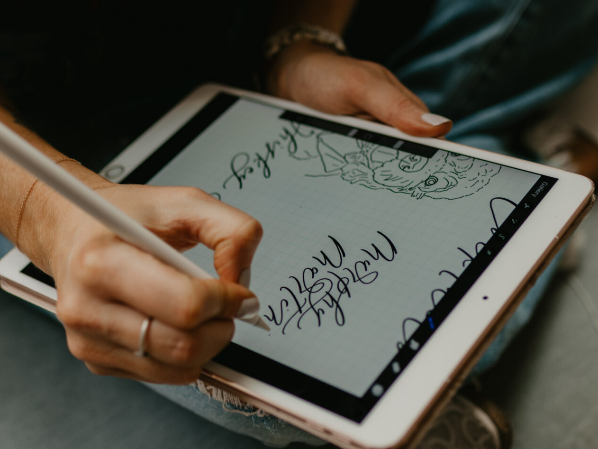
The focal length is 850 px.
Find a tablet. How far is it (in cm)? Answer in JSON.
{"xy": [351, 254], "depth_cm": 41.2}
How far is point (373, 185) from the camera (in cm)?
43.6
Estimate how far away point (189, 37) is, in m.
0.617
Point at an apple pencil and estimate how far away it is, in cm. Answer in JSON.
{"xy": [73, 187], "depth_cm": 31.8}
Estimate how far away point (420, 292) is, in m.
0.386
